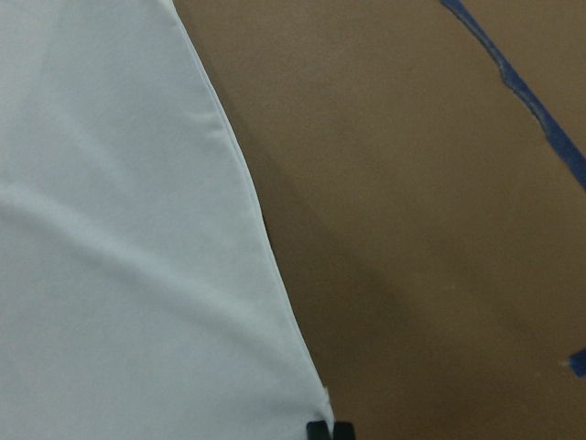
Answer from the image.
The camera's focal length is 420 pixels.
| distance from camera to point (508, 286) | 21.0cm |
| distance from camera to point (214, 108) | 26.4cm |
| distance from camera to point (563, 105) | 22.9cm |
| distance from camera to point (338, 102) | 25.3cm |
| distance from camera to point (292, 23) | 27.3cm |
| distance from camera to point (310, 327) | 22.0cm |
